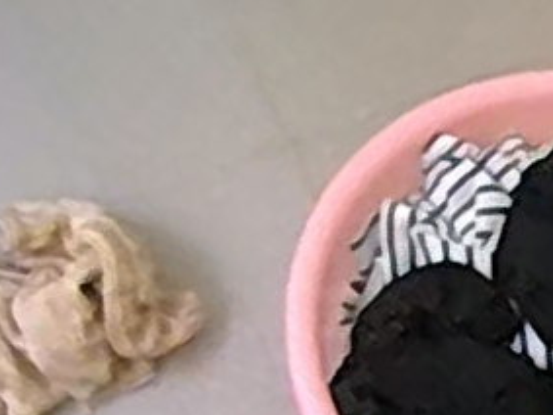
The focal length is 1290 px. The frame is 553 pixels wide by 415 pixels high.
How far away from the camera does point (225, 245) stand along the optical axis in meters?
1.125

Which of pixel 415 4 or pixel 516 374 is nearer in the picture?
pixel 516 374

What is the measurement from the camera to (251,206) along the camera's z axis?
3.684 feet

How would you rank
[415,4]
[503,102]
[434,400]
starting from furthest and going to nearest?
1. [415,4]
2. [503,102]
3. [434,400]

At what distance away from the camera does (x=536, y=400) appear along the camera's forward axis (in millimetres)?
789

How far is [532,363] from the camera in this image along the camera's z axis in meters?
0.789

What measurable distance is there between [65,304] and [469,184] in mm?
281

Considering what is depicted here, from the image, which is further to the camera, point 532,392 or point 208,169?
point 208,169

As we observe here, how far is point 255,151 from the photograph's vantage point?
1132mm

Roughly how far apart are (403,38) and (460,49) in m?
0.051

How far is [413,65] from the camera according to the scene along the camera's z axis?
112.0 cm

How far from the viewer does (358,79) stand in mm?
1116

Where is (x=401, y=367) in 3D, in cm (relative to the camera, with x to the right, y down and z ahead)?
(7.7, 9.8, 79.1)

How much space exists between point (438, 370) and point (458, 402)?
23mm

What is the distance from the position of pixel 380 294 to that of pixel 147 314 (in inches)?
6.33

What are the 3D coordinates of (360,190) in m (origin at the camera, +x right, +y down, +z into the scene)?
(0.055, -0.011, 0.849)

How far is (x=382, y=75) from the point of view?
1.116 meters

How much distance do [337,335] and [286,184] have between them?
11.10 inches

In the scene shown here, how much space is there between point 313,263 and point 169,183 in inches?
13.74

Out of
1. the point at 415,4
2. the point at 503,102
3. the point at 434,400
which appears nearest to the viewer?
the point at 434,400

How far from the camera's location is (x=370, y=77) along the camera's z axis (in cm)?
111.5

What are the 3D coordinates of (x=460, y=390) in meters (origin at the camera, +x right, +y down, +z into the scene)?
(0.113, 0.112, 0.788)

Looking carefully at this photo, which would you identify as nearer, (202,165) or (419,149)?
(419,149)
